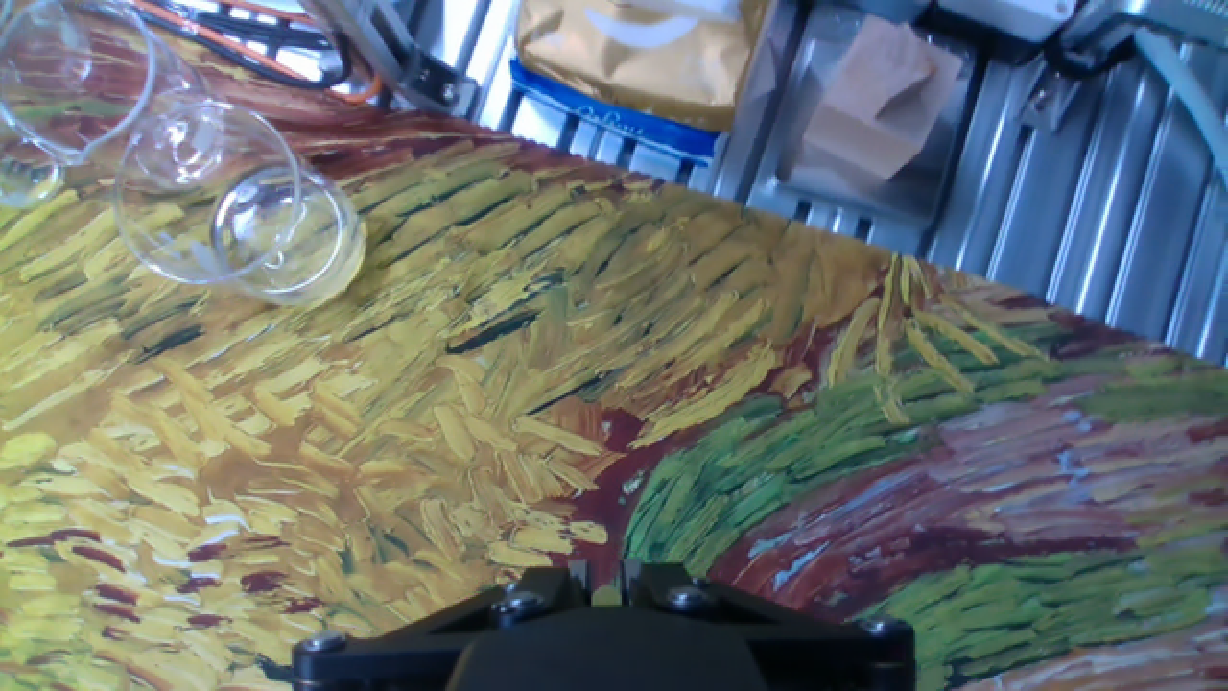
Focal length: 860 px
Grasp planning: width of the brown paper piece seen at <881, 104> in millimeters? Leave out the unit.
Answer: 60
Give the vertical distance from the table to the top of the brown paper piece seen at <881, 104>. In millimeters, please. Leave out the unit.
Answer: 105
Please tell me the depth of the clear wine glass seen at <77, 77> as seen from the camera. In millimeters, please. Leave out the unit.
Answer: 548
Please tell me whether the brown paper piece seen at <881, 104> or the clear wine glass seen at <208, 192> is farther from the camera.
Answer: clear wine glass
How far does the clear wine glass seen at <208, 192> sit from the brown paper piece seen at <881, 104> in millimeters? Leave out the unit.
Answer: 399
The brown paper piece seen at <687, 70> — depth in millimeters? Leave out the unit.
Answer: 476
